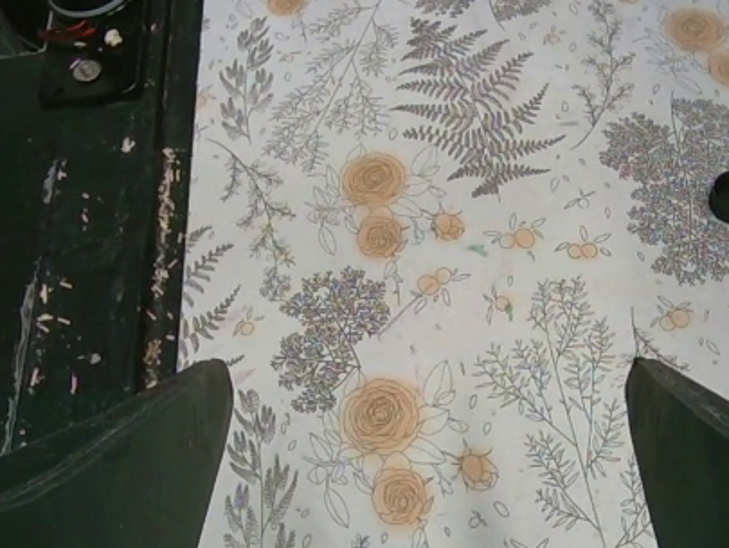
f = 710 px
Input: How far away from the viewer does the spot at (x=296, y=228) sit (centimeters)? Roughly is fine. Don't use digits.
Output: Forty-two centimetres.
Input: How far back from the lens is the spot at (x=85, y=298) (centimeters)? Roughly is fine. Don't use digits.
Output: Forty-three centimetres.
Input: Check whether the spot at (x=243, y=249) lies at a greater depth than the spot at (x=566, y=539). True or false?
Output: True.
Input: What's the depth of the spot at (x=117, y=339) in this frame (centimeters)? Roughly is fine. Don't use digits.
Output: Forty-one centimetres.
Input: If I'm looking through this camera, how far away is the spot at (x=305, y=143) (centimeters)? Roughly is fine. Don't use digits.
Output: Forty-five centimetres.
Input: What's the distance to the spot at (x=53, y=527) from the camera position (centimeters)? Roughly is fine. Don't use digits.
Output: Eight centimetres.
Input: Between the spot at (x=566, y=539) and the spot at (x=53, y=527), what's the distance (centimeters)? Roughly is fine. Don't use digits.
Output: Twenty-eight centimetres.
